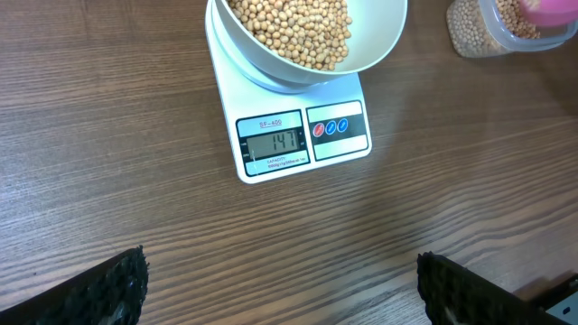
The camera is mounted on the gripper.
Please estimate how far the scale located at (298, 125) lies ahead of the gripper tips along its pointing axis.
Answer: Something like 21.0 centimetres.
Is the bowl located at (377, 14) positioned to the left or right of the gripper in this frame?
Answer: Should be right.
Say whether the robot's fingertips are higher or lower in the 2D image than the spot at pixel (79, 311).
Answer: In the 2D image, the robot's fingertips appear higher than the spot at pixel (79, 311).
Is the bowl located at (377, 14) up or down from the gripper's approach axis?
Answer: In the tool frame, the vertical direction toward the bowl located at (377, 14) is up.
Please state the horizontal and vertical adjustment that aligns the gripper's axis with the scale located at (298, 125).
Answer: Move the gripper 0.8 centimetres to the right and 2.3 centimetres down.
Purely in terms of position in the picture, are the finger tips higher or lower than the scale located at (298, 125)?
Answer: In the picture, the finger tips appear lower than the scale located at (298, 125).
